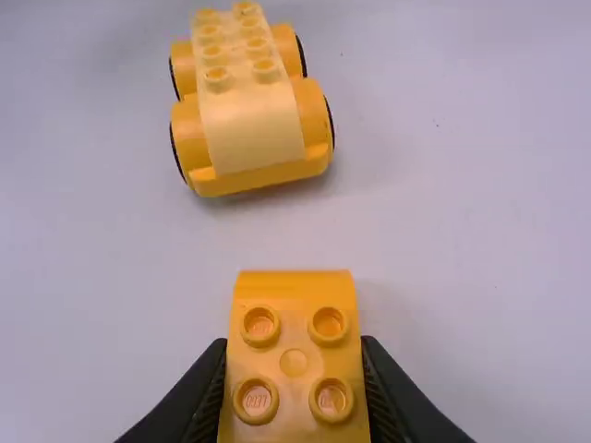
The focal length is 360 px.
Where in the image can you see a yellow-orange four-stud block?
(294, 362)

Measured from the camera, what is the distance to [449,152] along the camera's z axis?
0.506 feet

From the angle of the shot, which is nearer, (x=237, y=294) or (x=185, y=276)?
(x=237, y=294)

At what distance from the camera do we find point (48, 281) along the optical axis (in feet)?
0.43

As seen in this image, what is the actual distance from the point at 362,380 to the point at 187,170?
0.292 ft

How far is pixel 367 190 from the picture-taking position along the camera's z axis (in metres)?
0.14

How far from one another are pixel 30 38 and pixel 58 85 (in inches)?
3.11

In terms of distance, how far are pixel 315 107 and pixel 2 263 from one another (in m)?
0.13

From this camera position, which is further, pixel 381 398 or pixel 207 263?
pixel 207 263

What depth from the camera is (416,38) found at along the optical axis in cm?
21.3

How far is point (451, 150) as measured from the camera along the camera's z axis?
0.15 meters

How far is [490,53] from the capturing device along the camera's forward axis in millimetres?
198

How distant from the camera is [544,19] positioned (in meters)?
0.22

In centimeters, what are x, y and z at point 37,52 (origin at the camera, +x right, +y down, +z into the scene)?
(-17.2, -11.5, 23.8)

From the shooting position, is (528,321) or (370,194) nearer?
(528,321)

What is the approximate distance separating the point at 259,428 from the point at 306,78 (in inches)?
4.43

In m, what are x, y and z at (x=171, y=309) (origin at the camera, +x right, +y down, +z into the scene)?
(-0.042, 0.028, 0.120)

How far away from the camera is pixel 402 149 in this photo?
0.16 meters
